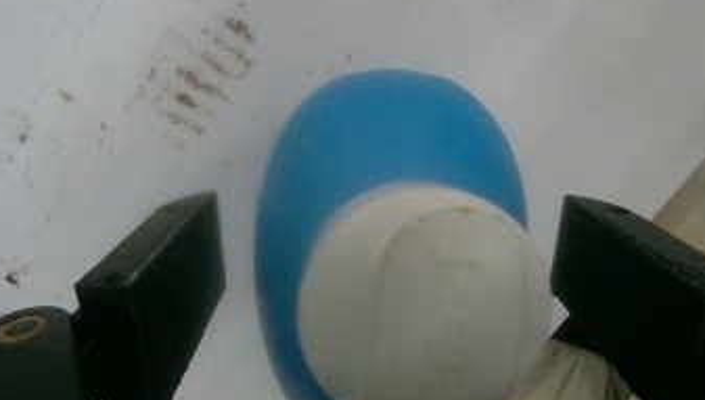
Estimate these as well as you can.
<question>Is there a white cap in view?</question>
<answer>yes</answer>
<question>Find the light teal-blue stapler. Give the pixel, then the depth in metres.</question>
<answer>The camera can't see the light teal-blue stapler from here.</answer>
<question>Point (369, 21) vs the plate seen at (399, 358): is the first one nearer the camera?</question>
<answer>No plate in view, so I can't say.</answer>
